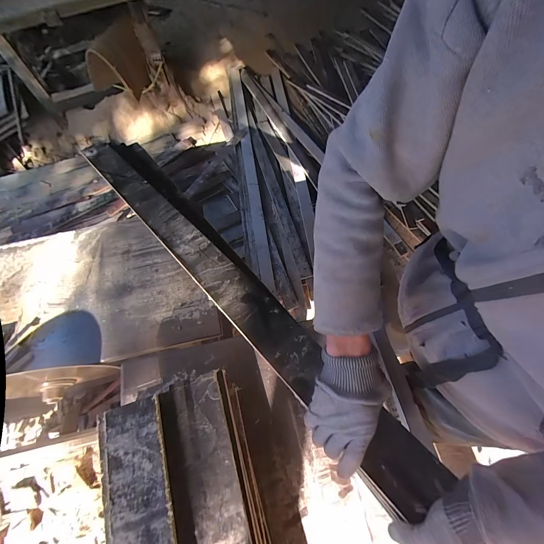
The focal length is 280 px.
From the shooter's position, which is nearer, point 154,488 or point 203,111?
point 154,488

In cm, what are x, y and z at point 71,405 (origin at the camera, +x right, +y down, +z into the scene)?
(-72.5, 48.2, 101.0)

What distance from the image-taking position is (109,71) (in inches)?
63.43

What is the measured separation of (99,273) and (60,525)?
1.684 ft

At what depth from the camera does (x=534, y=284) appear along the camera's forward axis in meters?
0.191

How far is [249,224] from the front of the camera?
61.72 inches

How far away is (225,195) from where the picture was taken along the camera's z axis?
1732 millimetres

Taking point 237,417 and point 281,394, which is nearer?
point 237,417

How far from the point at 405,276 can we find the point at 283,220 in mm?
1125

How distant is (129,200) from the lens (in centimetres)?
75.8

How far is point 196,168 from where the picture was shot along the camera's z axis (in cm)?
186.6

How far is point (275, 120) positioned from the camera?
1950 mm

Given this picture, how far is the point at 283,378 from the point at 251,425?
0.179 meters

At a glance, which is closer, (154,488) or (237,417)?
(154,488)

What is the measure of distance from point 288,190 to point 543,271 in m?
1.581

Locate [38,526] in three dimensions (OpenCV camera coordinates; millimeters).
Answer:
(-448, 488, 535)

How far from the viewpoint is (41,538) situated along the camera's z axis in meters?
0.528

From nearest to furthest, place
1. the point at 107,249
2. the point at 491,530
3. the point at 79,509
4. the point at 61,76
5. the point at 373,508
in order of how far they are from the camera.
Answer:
the point at 491,530
the point at 373,508
the point at 79,509
the point at 107,249
the point at 61,76

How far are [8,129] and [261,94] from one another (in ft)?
5.355

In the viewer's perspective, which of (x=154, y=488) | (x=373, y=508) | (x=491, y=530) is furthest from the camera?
(x=373, y=508)

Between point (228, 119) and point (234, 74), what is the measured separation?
476mm

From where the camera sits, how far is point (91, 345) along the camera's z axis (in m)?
0.621

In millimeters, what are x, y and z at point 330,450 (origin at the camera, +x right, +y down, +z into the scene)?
(79, 241, 377)
